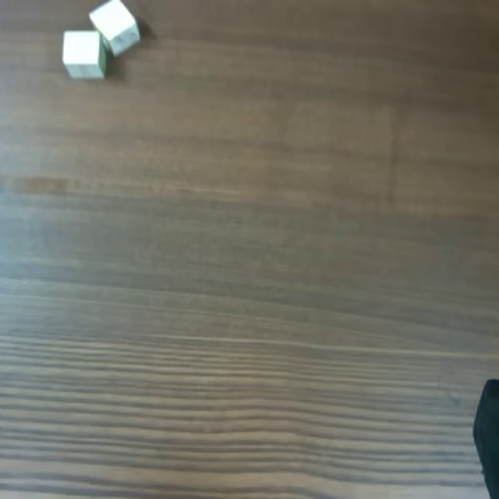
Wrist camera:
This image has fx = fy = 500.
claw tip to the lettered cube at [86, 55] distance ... 0.404 meters
